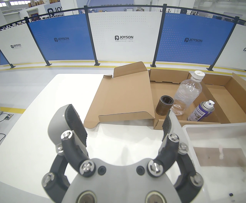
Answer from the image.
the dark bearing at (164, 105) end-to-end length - 0.084 m
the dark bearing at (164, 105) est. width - 0.047 m
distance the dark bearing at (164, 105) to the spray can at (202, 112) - 0.120 m
